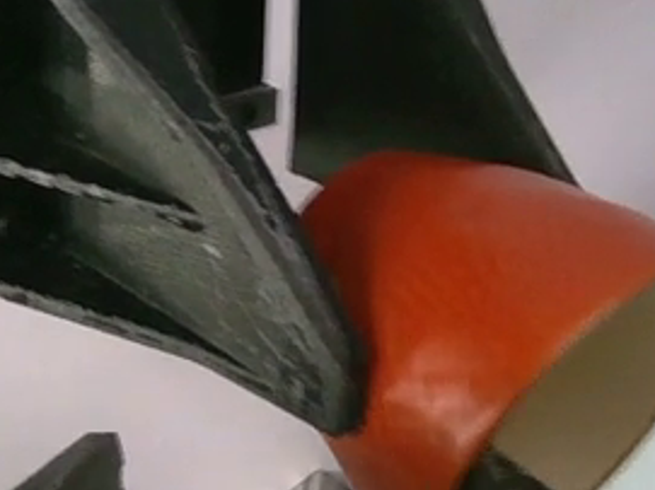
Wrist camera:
point [540, 300] depth estimate = 12.4 centimeters
camera depth of point [547, 450] = 16.8 centimeters
estimated 3D distance, point [385, 315] to point [317, 281] = 1.1 centimeters
Euclidean point [590, 27]–point [547, 450] = 41.9 centimeters
point [586, 102] distance to camera = 56.3 centimeters
